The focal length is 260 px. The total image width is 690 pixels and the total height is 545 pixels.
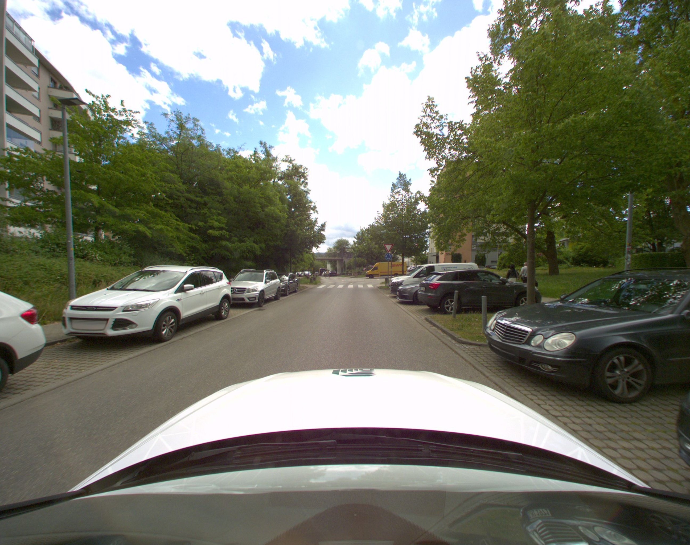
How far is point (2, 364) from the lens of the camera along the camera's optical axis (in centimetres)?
315

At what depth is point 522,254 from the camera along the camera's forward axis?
25202 mm

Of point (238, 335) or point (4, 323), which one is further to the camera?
point (238, 335)

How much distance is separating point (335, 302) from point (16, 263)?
1073cm

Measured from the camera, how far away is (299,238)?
19609 millimetres

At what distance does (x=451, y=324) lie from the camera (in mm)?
6737

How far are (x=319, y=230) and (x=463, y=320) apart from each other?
56.7 ft

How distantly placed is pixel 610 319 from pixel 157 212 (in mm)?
16531

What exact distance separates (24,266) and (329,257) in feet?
224

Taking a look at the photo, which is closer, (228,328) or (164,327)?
(164,327)

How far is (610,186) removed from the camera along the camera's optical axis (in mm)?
5064

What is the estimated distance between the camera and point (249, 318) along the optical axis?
347 inches

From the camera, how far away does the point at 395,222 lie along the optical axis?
2141cm

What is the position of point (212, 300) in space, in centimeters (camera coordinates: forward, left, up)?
(772, 411, -87)

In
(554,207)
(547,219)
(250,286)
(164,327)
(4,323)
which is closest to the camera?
(4,323)

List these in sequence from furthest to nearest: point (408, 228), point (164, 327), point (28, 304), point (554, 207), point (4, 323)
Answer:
point (408, 228) → point (554, 207) → point (164, 327) → point (28, 304) → point (4, 323)

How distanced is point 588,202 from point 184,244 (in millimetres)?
18534

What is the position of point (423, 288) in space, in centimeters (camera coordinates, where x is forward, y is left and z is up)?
(937, -266, -64)

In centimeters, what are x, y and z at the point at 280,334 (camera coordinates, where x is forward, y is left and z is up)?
(659, 177, -159)

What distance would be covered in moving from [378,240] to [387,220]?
2606mm

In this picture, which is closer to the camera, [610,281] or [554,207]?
[610,281]

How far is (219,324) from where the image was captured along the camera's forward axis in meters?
7.86

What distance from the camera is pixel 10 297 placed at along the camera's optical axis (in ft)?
11.0
